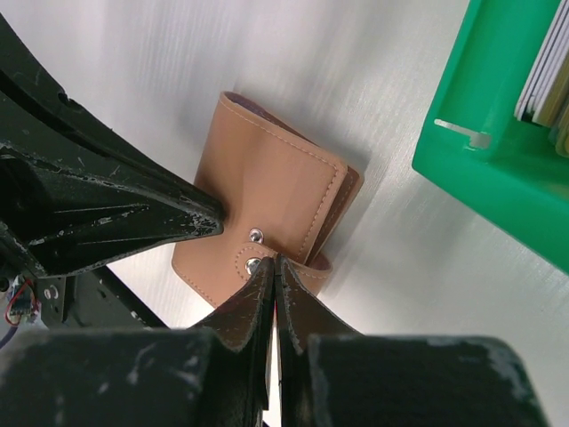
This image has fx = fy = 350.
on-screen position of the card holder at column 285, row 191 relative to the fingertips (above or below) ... above
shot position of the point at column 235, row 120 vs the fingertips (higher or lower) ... higher
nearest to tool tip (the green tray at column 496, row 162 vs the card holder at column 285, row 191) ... card holder
